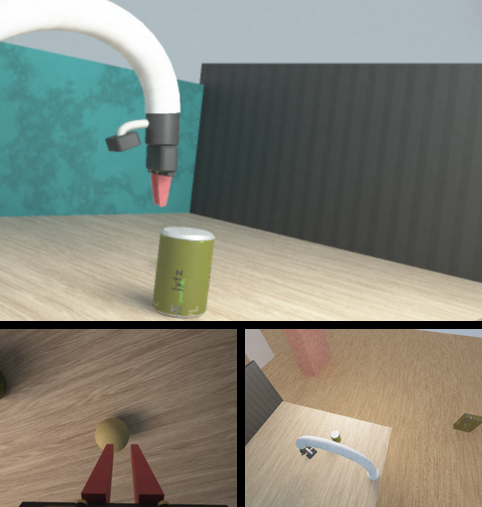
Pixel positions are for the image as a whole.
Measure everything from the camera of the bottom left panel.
hey which is further back, the ball at (112,434) or the point at (73,425) -> The point at (73,425).
Depth to the point at (191,352), please. In cm, please. -> Roughly 17.7 cm.
distance camera the point at (8,430)
In cm, please. -> Roughly 24.7 cm.
which one closer to camera, the point at (182,490) or the point at (202,372)? -> The point at (202,372).
